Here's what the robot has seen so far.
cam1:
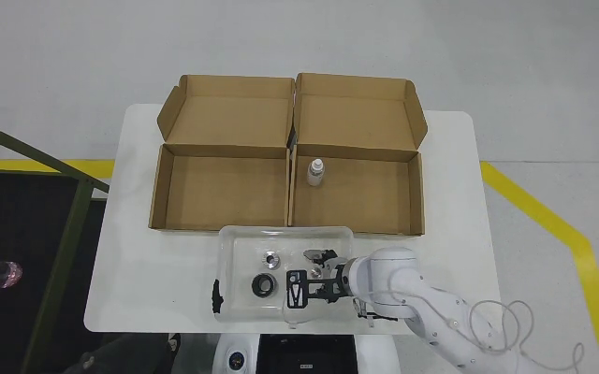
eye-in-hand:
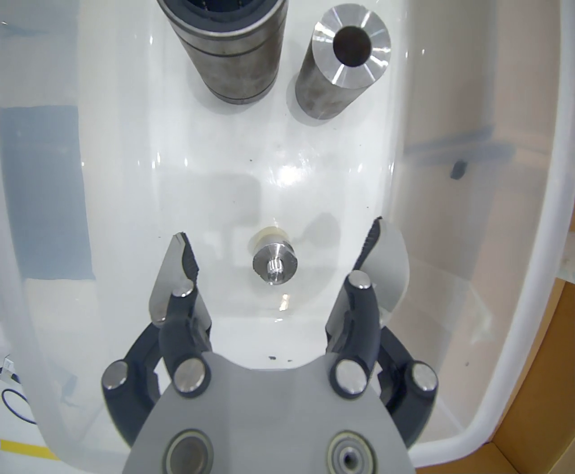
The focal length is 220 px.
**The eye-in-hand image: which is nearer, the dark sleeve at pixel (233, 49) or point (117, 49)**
the dark sleeve at pixel (233, 49)

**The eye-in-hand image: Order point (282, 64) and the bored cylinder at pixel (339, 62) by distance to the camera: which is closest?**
the bored cylinder at pixel (339, 62)

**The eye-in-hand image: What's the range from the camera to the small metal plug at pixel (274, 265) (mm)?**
116 millimetres

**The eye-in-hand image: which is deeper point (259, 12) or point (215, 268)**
point (215, 268)

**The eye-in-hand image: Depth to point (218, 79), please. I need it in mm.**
109 millimetres

